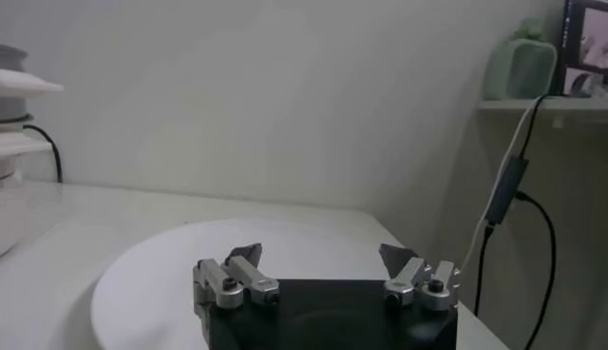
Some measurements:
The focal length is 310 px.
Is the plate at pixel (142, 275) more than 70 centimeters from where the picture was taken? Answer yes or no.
no
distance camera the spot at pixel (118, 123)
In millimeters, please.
587 millimeters
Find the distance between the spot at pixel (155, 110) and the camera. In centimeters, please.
59.3 centimeters
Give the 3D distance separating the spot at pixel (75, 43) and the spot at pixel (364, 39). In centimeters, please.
53.8 centimeters
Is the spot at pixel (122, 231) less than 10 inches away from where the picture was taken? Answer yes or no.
no
